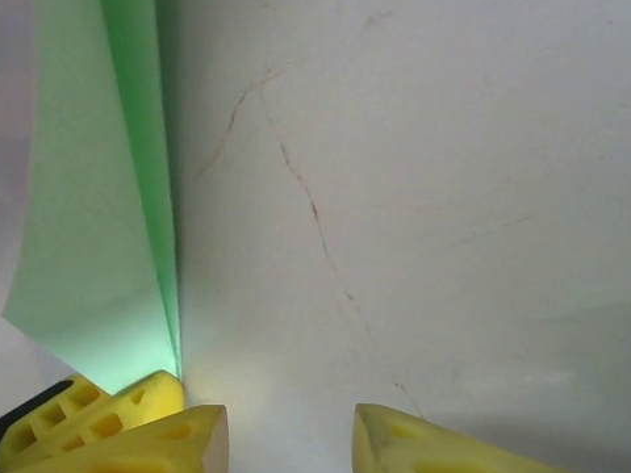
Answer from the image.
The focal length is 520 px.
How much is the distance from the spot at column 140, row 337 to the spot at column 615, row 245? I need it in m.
Roughly 0.144 metres.
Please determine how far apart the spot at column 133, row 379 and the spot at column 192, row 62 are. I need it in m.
Roughly 0.112 metres.
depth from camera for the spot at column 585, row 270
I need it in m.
Roughly 0.093 metres.
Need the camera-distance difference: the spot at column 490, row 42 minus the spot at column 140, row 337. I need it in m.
Roughly -0.082 metres.
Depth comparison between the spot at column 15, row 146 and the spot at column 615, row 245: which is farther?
The spot at column 15, row 146.
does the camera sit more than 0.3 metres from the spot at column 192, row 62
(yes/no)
No.
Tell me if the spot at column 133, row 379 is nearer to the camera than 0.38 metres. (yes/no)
Yes.
